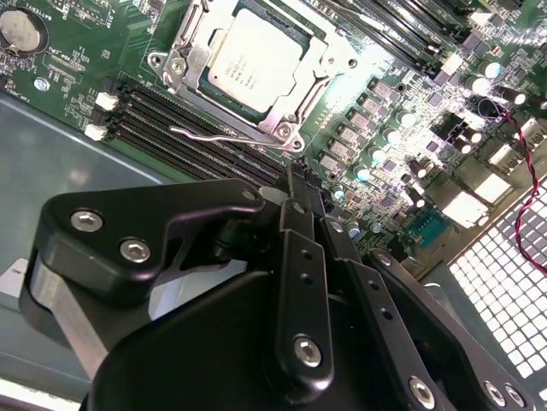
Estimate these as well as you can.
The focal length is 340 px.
Along the viewing direction, how far away is the cpu at <254, 61>, in inches? Number only.
Answer: 7.1
Tell me the distance from the viewpoint to the surface at <163, 123>. [inches] Number only.
Answer: 8.0
which is nearer, the surface at <357, 46> or the surface at <172, 176>
Answer: surface at <357, 46>
Could you check which is nearer to the camera, the surface at <137, 307> or the surface at <107, 163>?
Answer: surface at <137, 307>
What distance separates the surface at <457, 232> from the camera, in inches? Number only.
Answer: 8.5
Distance of the surface at <436, 80> from the lens, in inches? Number only.
Answer: 6.8
